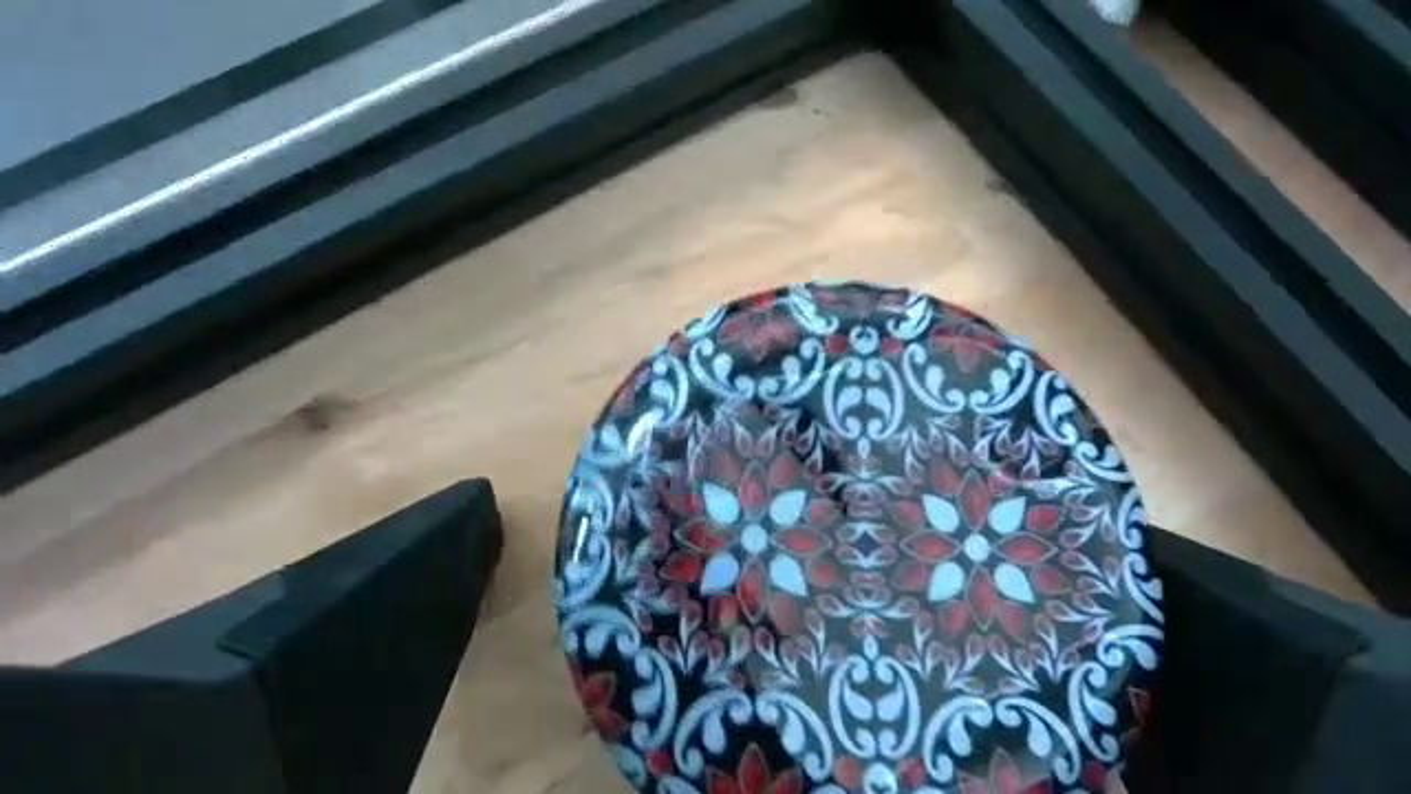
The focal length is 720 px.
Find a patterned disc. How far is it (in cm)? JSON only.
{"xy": [860, 587], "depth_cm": 7.0}
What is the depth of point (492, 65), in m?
0.119
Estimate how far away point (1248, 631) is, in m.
0.066
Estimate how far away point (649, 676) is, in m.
0.069
